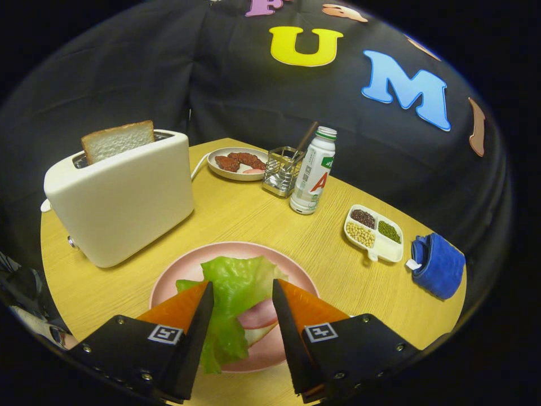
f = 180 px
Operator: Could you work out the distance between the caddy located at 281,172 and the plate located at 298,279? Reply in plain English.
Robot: Roughly 0.281 m.
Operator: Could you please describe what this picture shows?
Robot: A gripper is holding a lettuce leaf over a pink plate on a wooden table, with a toaster, a bottle and small dishes of food around it.
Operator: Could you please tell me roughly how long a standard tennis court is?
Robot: About 23.8 metres (78 feet)
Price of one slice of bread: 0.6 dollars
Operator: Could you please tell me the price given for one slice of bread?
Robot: 0.6 dollars
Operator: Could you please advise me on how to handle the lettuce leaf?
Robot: Grip it gently to avoid tearing.
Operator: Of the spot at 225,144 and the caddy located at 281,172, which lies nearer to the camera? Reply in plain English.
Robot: Pretty sure it's the caddy located at 281,172.
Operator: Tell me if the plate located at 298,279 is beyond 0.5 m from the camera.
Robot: no
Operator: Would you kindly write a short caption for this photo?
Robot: A robotic gripper assembles a sandwich on a tabletop.
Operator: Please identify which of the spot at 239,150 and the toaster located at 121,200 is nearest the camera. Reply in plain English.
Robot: The toaster located at 121,200 is closest.
